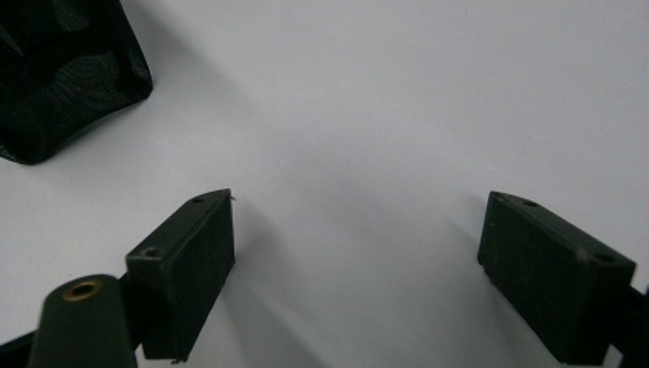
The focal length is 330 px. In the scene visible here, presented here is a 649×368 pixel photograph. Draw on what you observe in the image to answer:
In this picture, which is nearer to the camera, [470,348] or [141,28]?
[470,348]

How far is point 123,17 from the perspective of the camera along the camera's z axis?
116mm

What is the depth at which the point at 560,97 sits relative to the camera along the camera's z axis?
136 mm

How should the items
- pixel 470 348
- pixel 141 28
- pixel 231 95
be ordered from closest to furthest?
pixel 470 348 → pixel 231 95 → pixel 141 28

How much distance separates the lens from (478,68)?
144 mm

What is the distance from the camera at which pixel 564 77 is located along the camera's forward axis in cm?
14.1

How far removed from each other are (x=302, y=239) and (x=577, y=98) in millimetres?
126

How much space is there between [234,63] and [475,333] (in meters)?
0.14

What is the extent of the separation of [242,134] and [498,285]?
0.10 m

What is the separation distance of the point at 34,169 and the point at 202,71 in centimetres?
7.3

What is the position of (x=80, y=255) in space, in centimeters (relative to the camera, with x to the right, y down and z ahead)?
(-7.8, 2.3, 10.5)

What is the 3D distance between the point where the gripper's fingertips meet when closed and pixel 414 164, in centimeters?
2.9

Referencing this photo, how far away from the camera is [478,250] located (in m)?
0.10

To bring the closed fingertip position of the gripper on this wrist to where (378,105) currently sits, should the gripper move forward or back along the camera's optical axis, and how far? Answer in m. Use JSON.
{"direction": "forward", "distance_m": 0.022}

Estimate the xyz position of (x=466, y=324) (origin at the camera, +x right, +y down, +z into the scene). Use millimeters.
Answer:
(41, 40, 95)

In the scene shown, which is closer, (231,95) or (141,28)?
(231,95)

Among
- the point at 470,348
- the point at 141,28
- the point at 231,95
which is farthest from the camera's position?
the point at 141,28

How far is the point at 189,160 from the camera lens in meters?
0.12

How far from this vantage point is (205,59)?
5.87 inches

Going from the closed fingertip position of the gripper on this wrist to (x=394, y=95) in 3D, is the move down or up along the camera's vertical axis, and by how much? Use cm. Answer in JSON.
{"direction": "up", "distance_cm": 4.3}

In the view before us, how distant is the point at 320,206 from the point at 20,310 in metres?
0.09

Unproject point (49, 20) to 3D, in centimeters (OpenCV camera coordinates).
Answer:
(-8.4, -5.0, 10.1)

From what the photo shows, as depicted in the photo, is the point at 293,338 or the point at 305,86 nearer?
the point at 293,338

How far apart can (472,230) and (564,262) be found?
4.5cm

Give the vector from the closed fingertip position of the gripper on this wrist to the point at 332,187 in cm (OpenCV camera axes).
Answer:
(-0.6, -0.5, 0.4)

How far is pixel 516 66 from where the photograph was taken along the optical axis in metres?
0.14

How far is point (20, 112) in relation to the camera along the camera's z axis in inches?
4.22
